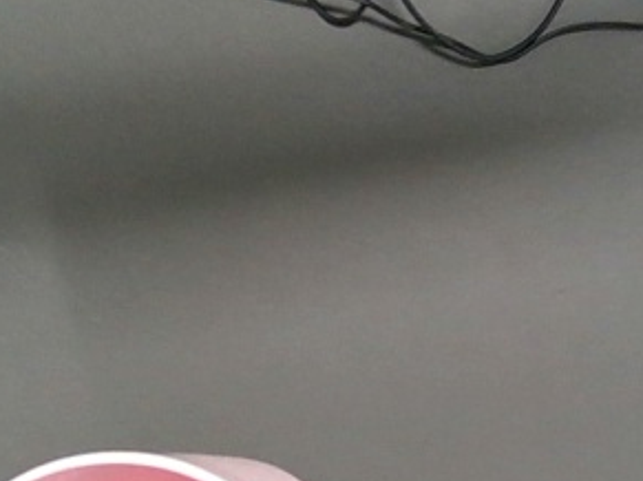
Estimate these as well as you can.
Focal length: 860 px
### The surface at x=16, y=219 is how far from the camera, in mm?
It's 599mm away.

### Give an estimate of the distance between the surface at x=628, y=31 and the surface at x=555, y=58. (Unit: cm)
It comes to 5.6cm.

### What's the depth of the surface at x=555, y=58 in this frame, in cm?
Maybe 60.9cm.

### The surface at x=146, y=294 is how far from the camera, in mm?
Approximately 595mm.

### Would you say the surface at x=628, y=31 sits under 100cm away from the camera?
yes

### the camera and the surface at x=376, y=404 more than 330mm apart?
yes

